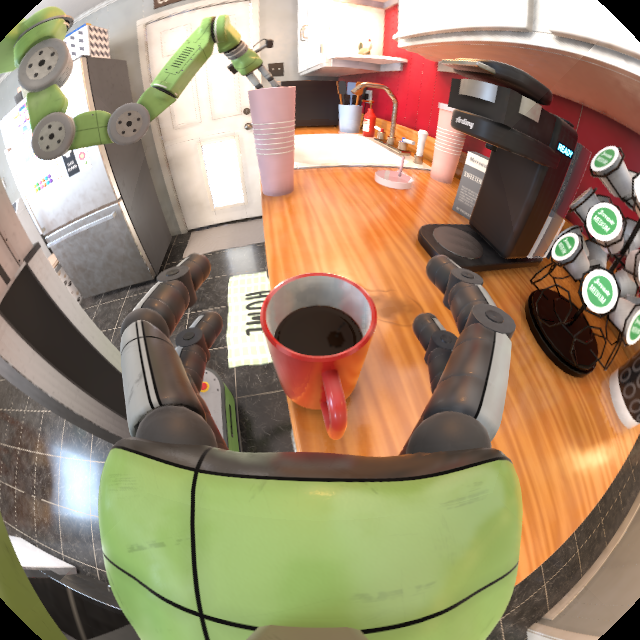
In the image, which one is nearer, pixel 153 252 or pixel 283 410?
pixel 283 410

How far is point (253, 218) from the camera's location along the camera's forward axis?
2.232m

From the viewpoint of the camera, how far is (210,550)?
0.065 feet

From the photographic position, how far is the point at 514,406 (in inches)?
8.45

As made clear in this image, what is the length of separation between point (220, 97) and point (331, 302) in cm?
213.4

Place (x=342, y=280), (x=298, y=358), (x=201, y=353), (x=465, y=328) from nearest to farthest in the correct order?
1. (x=465, y=328)
2. (x=201, y=353)
3. (x=298, y=358)
4. (x=342, y=280)

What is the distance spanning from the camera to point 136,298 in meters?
1.580

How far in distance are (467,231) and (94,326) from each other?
96.4cm

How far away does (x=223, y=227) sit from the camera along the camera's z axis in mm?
2144

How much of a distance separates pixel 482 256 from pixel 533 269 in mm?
157

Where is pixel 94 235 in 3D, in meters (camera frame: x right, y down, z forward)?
(-1.538, -0.576, 1.192)

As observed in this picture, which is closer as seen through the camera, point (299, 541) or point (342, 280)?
point (299, 541)

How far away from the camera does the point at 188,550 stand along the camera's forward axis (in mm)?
19

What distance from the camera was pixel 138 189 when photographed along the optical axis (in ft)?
4.443

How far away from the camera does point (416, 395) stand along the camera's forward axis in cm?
23.1

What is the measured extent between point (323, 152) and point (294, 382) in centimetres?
126.5

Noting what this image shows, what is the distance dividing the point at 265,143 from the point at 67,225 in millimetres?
1766

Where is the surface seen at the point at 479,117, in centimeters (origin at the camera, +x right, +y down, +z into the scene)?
(19.0, -24.2, 19.3)

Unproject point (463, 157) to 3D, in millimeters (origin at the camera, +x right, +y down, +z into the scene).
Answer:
(462, -523, 614)

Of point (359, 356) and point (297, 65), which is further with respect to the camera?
point (297, 65)

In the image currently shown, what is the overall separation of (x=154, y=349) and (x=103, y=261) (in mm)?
2061

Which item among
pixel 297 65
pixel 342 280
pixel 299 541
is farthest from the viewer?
pixel 297 65

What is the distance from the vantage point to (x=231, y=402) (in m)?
0.993
